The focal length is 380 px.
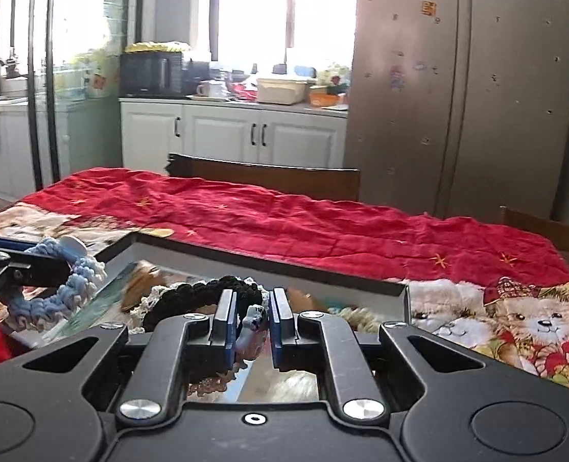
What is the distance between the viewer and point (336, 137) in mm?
1796

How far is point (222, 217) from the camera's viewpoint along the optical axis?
58.0 centimetres

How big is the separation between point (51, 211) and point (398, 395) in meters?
0.640

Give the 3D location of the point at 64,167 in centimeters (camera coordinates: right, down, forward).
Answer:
(-126.2, -35.6, 191.1)

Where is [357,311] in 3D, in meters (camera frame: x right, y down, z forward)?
(0.069, 0.076, 0.349)

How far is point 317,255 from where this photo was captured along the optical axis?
499 millimetres

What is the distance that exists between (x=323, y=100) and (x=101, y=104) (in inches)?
53.37

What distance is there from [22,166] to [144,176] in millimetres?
2231

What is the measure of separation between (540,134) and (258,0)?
1.810 m

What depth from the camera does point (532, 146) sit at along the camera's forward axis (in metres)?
1.222

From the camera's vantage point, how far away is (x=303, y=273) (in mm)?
396

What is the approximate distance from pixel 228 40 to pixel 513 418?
255.1 cm

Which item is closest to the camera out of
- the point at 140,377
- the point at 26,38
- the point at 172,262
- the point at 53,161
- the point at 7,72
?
the point at 140,377

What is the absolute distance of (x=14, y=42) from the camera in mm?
2688

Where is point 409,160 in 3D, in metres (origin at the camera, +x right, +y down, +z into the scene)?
(0.484, -0.264, 1.392)

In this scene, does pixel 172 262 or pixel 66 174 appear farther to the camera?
pixel 66 174

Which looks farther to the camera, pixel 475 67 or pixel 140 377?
pixel 475 67

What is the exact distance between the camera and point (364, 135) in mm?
1413

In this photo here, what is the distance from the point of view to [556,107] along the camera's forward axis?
3.736 feet

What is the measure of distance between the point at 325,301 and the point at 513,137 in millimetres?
1261

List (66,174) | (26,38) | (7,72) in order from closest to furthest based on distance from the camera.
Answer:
(26,38), (66,174), (7,72)

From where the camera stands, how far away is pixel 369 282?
14.95 inches

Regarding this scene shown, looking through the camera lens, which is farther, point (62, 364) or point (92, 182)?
point (92, 182)
